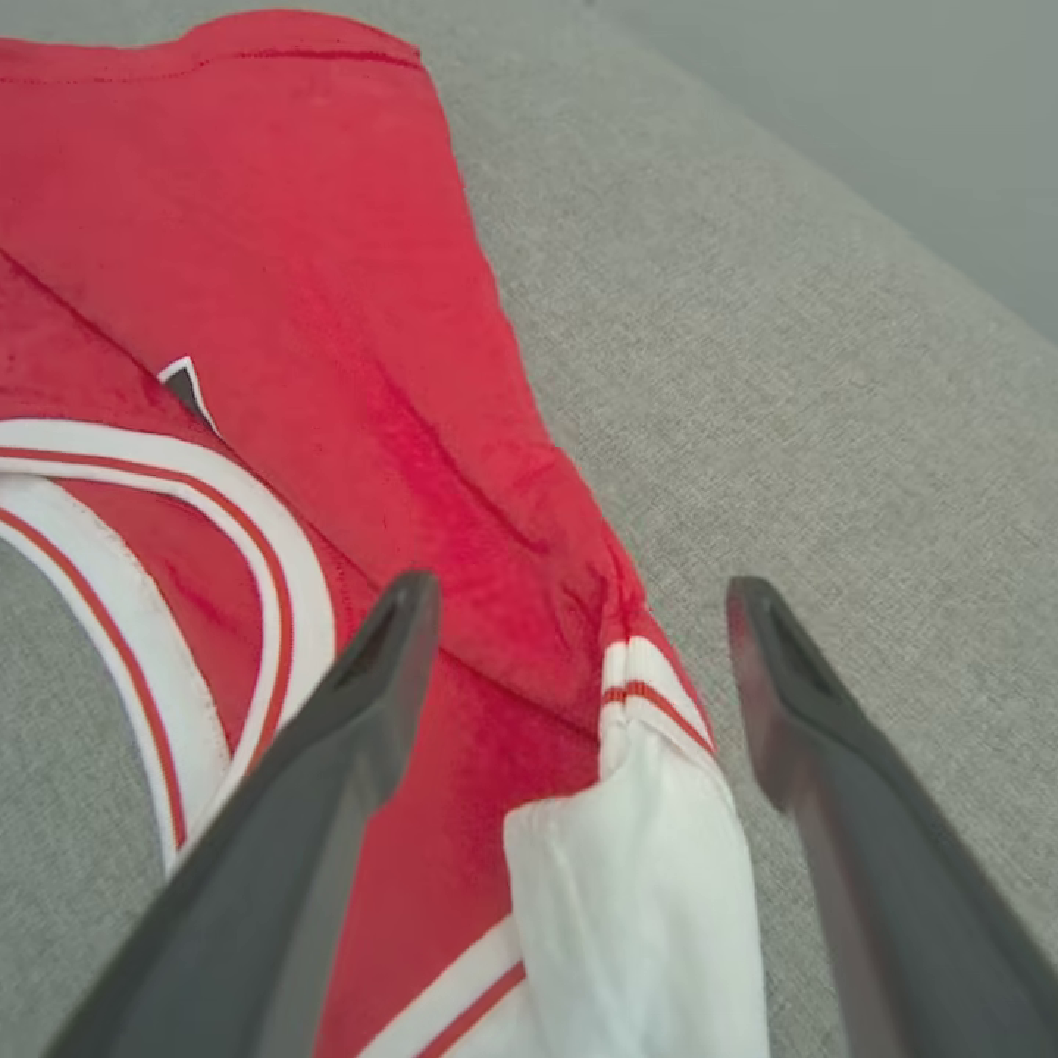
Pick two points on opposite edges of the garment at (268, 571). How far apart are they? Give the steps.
True span ~ 14.3 cm
Edges: (95, 647), (556, 446)
Span in the image = sqrt((556 - 95)**2 + (647 - 446)**2) = 503 px
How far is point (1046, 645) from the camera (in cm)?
22.1
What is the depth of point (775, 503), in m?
0.23
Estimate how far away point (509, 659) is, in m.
0.19
